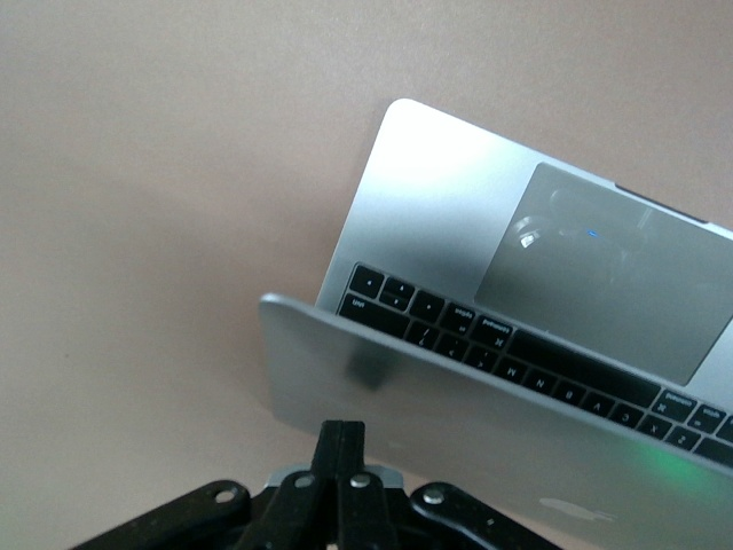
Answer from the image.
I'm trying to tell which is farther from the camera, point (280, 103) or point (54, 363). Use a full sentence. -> Comparing how far point (280, 103) and point (54, 363) are from the camera, the farther is point (54, 363).
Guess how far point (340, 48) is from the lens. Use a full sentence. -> The camera is separated from point (340, 48) by 232 mm.
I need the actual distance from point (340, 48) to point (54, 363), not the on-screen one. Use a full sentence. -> The distance from point (340, 48) to point (54, 363) is 281 mm.
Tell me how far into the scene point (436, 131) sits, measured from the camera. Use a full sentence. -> Point (436, 131) sits 232 mm from the camera.
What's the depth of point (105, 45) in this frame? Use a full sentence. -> The depth of point (105, 45) is 243 mm.
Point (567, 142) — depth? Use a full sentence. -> The distance between the lens and point (567, 142) is 232 mm.
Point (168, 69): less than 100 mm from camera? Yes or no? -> no
